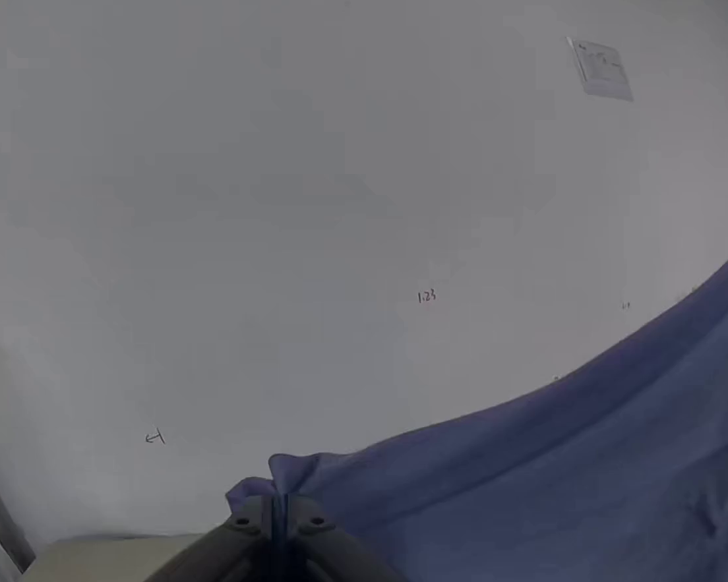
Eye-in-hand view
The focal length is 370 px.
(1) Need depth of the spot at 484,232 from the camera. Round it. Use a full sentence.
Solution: The distance between the camera and the spot at 484,232 comes out to 31 inches.
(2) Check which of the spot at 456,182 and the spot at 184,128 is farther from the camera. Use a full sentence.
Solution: As for the spot at 456,182 and the spot at 184,128, the farther away is the spot at 456,182.
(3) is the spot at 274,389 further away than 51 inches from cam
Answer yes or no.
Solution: no
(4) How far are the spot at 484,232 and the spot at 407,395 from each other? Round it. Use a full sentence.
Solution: The distance from the spot at 484,232 to the spot at 407,395 is 15 inches.
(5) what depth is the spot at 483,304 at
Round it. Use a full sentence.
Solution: The scene depth at the spot at 483,304 is 31 inches.
